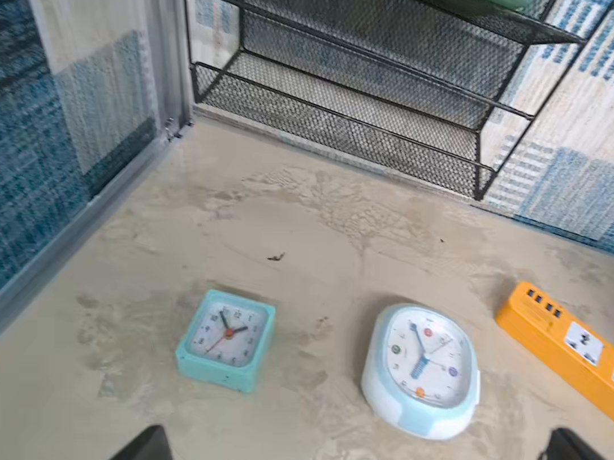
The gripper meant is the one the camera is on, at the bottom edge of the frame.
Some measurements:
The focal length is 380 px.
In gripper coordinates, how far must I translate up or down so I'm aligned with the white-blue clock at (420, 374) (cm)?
Shift 14.7cm down.
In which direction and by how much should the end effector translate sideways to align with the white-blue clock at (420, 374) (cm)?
4.6cm to the right, roughly.
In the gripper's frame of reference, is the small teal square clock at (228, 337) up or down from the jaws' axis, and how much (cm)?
You'd move 11.0cm down.
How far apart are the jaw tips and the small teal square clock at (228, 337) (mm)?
222mm in a straight line.
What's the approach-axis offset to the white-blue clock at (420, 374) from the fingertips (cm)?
The white-blue clock at (420, 374): 16.2cm.
